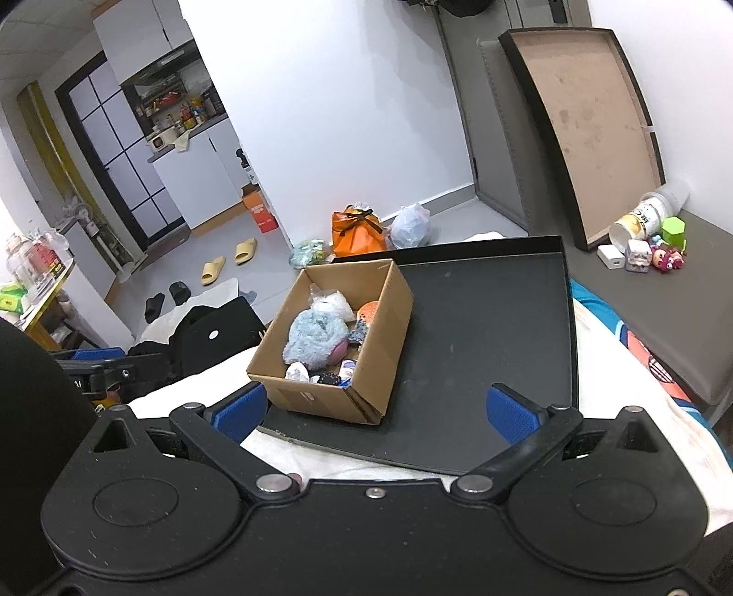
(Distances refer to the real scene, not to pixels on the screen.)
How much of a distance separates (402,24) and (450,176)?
760 millimetres

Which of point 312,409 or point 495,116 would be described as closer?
point 312,409

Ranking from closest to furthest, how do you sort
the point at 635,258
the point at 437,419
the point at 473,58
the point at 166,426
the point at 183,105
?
the point at 166,426
the point at 437,419
the point at 635,258
the point at 473,58
the point at 183,105

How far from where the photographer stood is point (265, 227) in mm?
2017

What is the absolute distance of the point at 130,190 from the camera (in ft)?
7.990

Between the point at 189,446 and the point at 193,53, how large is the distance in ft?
9.637

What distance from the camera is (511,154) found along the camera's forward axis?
521mm

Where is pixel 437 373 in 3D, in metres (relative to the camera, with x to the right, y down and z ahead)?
(0.080, 0.092, 0.431)

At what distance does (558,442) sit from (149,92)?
322.9cm

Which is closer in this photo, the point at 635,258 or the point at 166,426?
the point at 166,426

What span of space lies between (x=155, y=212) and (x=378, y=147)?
246.5 centimetres

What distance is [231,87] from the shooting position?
101.5 cm

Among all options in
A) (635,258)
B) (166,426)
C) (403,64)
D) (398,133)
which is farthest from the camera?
(398,133)

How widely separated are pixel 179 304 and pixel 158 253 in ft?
3.997

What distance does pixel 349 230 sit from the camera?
51.45 inches

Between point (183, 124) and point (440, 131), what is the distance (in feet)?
6.902

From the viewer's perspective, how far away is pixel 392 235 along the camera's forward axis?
1.362 metres

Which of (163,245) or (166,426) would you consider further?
(163,245)

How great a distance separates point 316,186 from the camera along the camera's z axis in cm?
136.8

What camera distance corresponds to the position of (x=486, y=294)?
0.486 m

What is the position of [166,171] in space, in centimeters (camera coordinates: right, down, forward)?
(-157.0, -98.1, 208.5)

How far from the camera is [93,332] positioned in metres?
1.305

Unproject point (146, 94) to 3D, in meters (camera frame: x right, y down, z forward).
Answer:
(-1.908, -1.732, 1.967)
